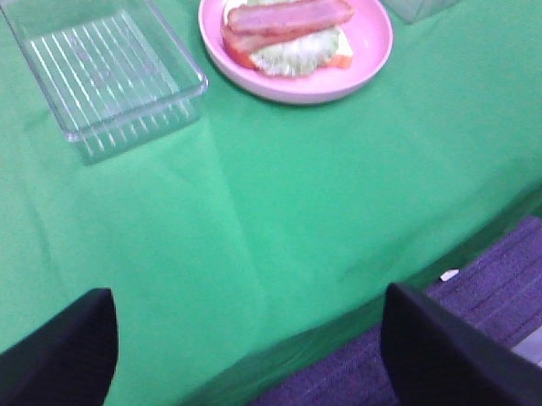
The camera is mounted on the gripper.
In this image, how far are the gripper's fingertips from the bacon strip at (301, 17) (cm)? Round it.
approx. 43 cm
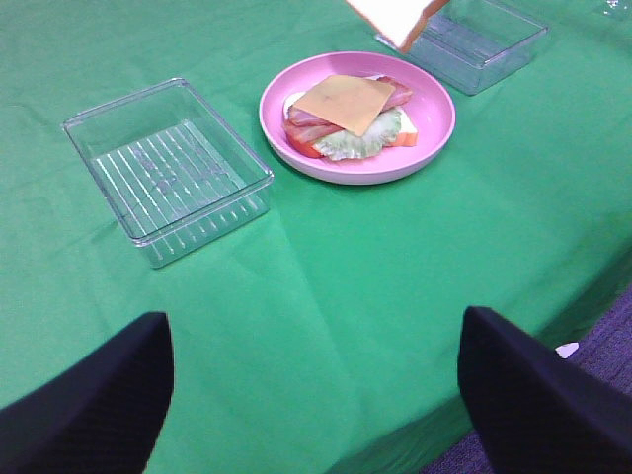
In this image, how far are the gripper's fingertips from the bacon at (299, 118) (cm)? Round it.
approx. 41 cm
